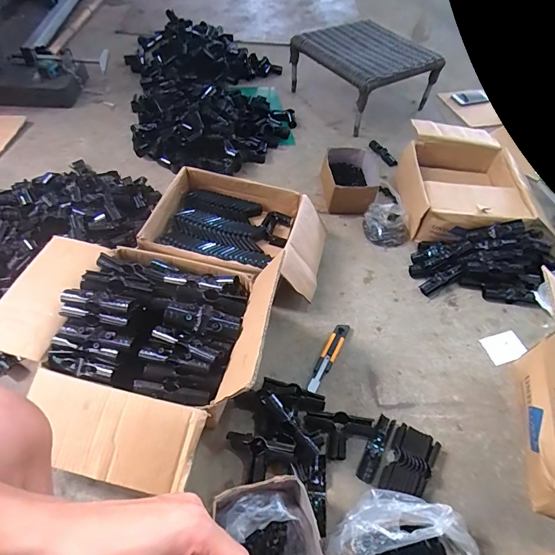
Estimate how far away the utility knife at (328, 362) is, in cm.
84.0
